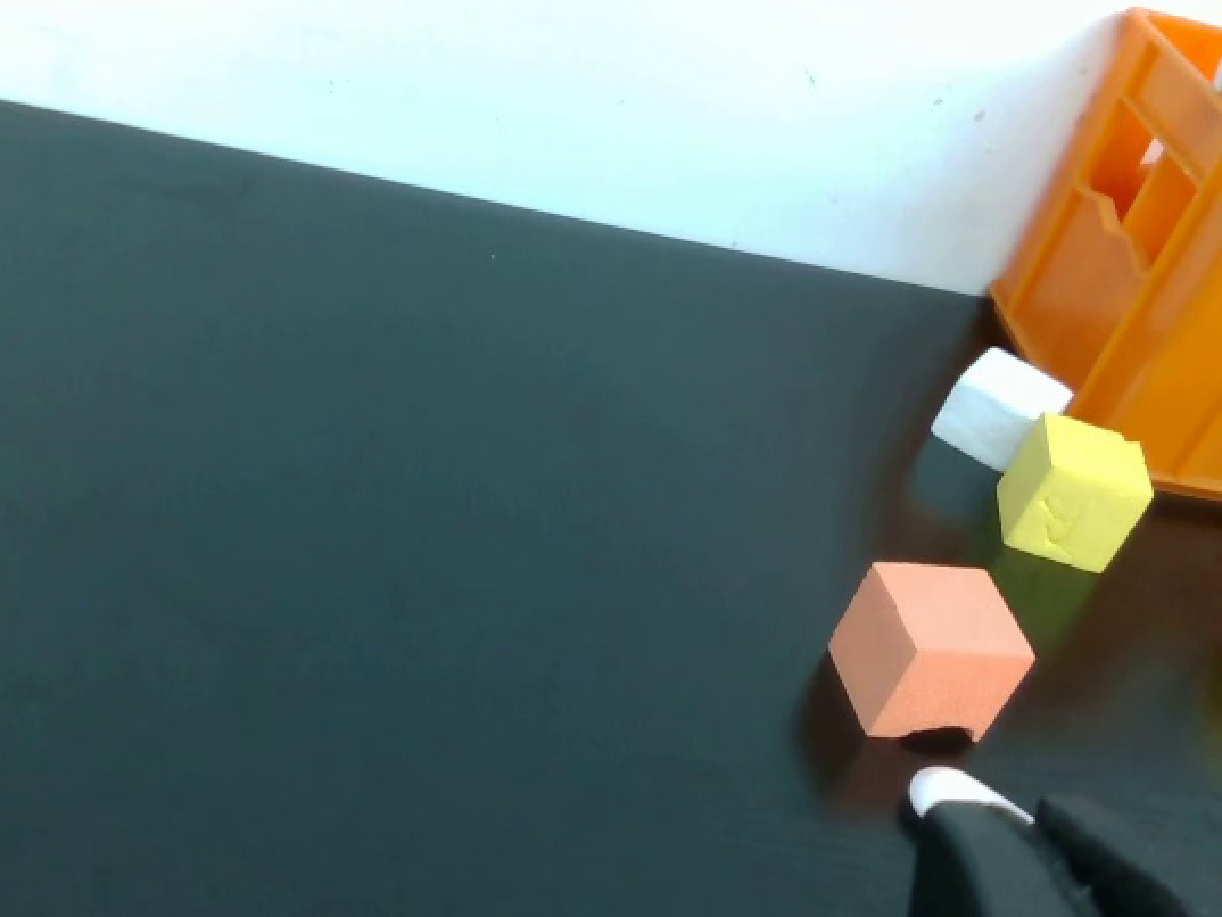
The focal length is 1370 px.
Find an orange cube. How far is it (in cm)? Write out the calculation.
Pixel: (931, 649)
Opposite edges: (829, 648), (1031, 652)
Size in pixels = sqrt((1031 - 829)^2 + (652 - 648)^2) = 202 px
Physical size ≈ 5.7 cm
Distance from the camera = focal length * physical size / size in pixels = 1370 * 5.7 / 202 = 38.7 cm
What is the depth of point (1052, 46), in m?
0.555
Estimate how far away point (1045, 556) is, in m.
0.482
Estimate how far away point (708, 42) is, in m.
0.553
